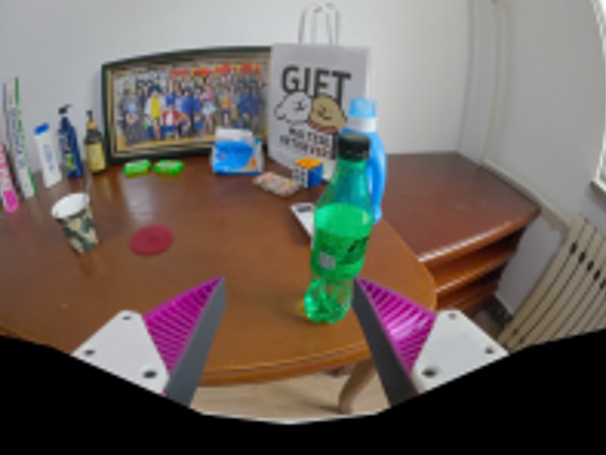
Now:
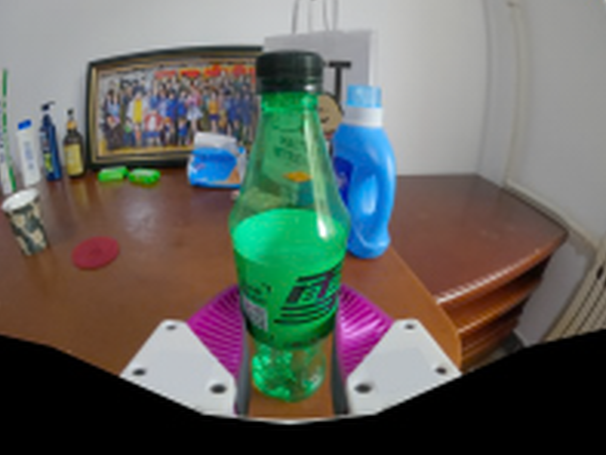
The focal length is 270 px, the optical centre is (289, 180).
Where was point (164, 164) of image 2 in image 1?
[183, 154]
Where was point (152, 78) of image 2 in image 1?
[166, 77]
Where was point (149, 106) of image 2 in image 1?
[165, 103]
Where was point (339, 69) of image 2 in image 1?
[341, 78]
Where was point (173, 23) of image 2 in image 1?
[182, 24]
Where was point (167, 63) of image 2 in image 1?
[180, 63]
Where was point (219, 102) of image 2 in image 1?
[231, 98]
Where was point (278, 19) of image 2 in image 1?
[281, 21]
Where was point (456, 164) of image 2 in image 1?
[438, 143]
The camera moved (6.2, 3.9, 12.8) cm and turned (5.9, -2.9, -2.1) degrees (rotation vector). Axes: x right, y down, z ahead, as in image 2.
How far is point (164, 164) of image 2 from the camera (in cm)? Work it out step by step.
Match in image 1: (183, 154)
Lens distortion: too large to triangulate
Depth ≈ 72.9 cm
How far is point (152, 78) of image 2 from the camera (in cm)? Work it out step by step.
Match in image 1: (166, 77)
Lens distortion: too large to triangulate
Depth ≈ 69.0 cm
